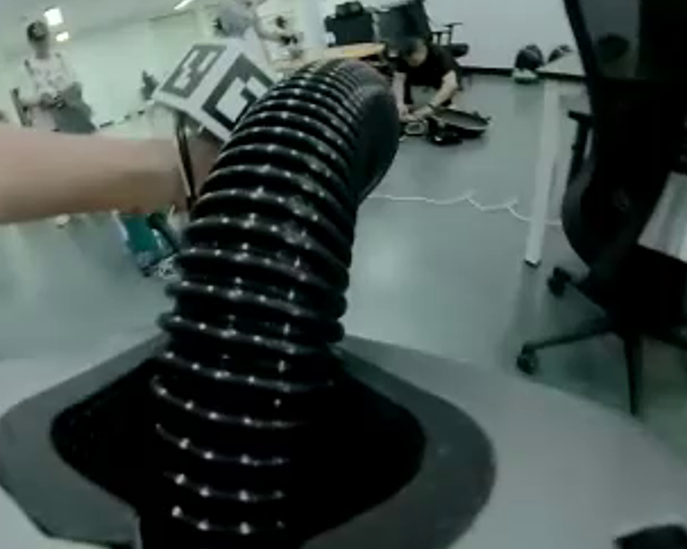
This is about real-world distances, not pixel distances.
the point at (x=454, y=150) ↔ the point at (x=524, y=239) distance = 1.09 meters.
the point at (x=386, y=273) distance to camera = 1.57 meters.
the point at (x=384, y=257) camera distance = 1.65 meters.
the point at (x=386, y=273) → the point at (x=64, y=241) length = 2.31 meters.
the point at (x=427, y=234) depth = 1.74 meters.
